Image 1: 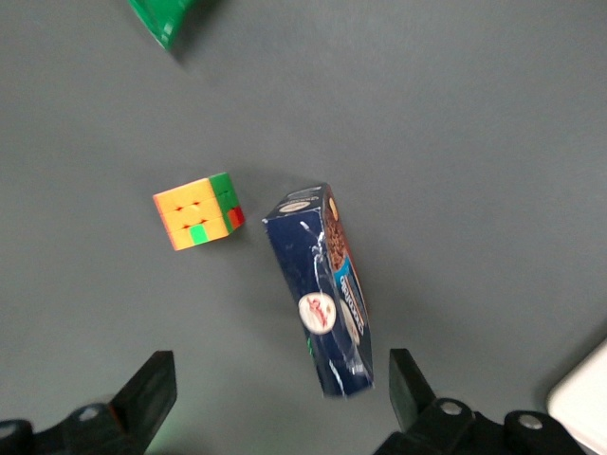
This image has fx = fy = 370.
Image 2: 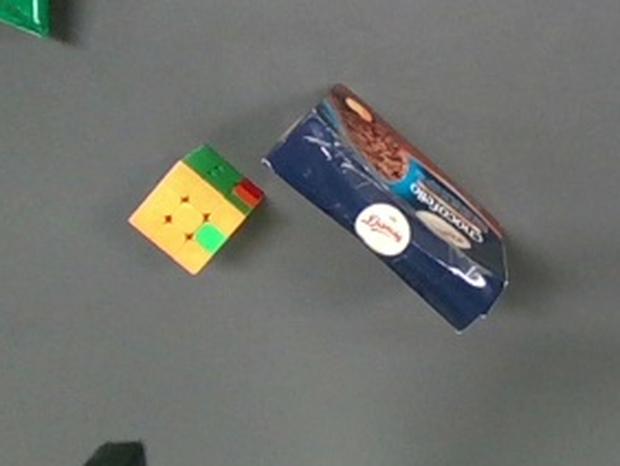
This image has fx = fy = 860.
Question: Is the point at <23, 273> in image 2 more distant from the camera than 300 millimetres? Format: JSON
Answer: {"value": true}

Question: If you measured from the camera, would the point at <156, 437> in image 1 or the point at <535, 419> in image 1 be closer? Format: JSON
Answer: {"value": "point at <535, 419> in image 1"}

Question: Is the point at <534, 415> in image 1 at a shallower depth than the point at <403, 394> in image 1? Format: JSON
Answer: {"value": true}

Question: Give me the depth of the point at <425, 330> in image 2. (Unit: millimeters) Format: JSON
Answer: {"value_mm": 600}

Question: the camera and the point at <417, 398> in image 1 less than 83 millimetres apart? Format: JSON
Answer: {"value": false}

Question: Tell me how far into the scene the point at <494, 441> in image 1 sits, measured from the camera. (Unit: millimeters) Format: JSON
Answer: {"value_mm": 97}

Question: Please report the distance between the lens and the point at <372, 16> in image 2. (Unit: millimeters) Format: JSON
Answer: {"value_mm": 524}

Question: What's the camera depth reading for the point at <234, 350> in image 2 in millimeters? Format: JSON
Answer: {"value_mm": 628}

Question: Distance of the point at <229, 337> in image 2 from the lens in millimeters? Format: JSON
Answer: {"value_mm": 625}

